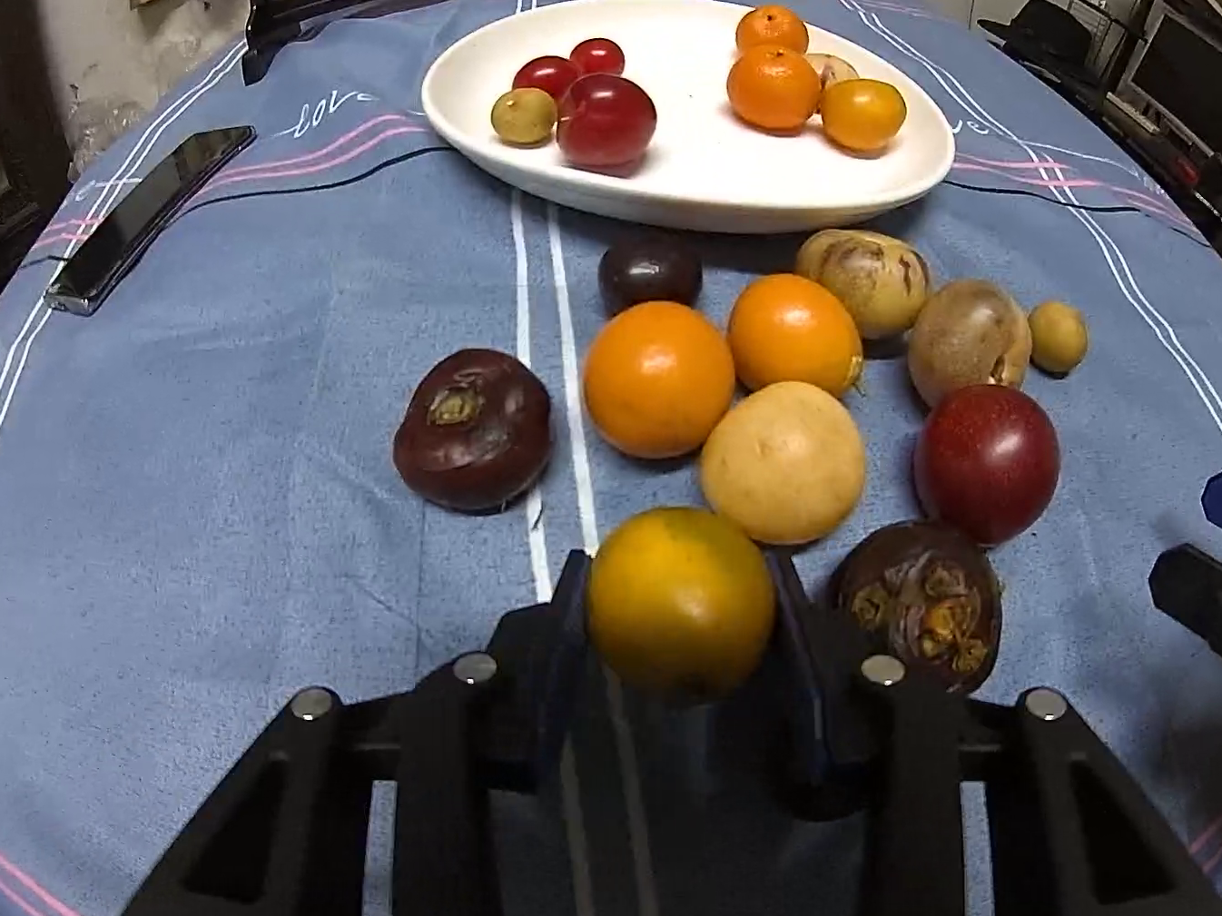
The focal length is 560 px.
The yellow-orange citrus is roughly 0.035 m across.
Between the yellow-orange citrus @ column 681, row 604 and the blue tablecloth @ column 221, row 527, the distance is 0.131 m.
The z-distance from the camera to the blue tablecloth is 0.117 m.
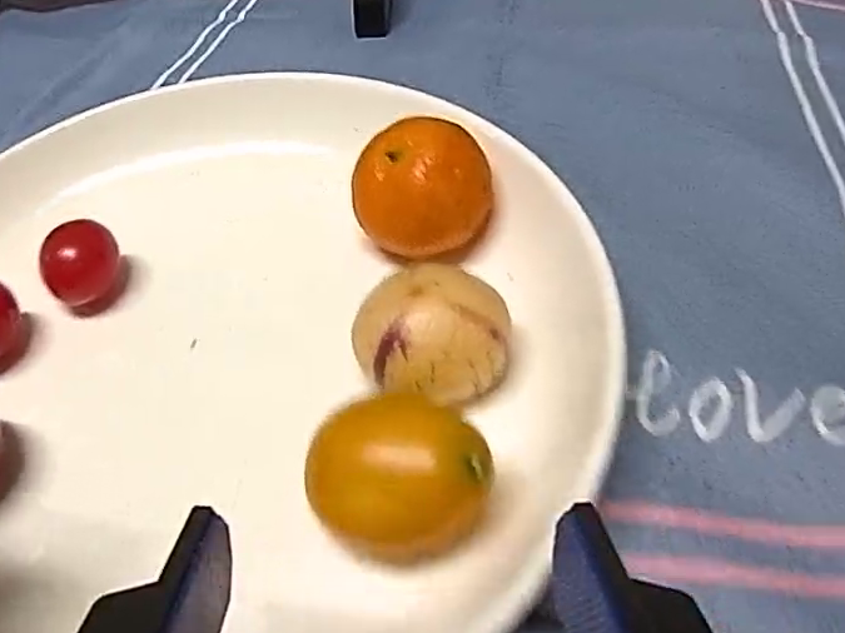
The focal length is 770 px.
The yellow fruit @ column 401, row 473 is roughly 0.040 m across.
Between the pale fruit @ column 430, row 333 and the yellow fruit @ column 401, row 473, the distance is 0.043 m.
The z-distance from the camera to the orange is 0.222 m.
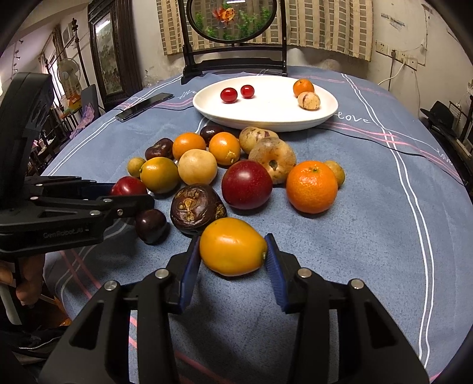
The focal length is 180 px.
The z-distance from the camera to the yellow fruit is 0.101 m.
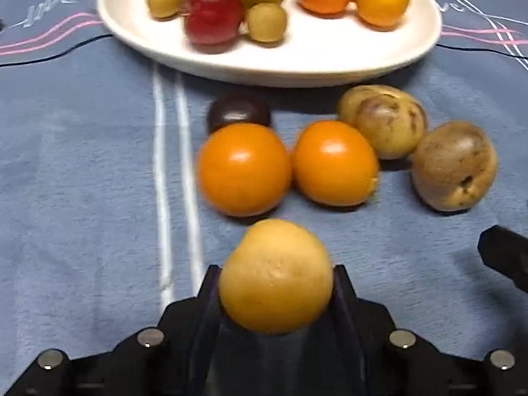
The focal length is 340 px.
The z-distance from the camera to the yellow fruit is 0.098 m.
